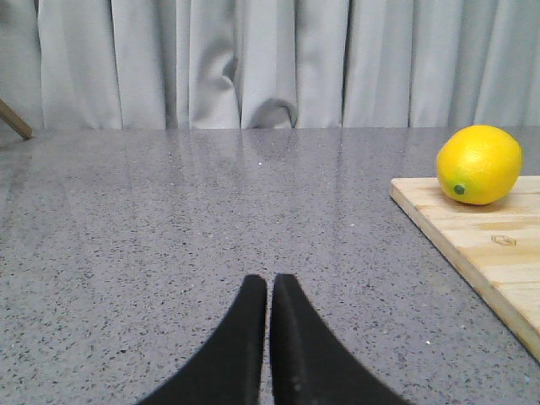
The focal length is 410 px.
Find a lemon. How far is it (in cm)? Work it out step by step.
Location: (481, 160)
Edge pixels: (479, 125), (479, 204)
Size in the image = 204 − 125 = 79 px
Real size ≈ 7.2 cm
Distance = focal length × real size / size in the image = 410 × 7.2 / 79 = 37.4 cm
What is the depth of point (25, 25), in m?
0.655
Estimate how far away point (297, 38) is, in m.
0.715
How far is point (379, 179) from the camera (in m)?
0.499
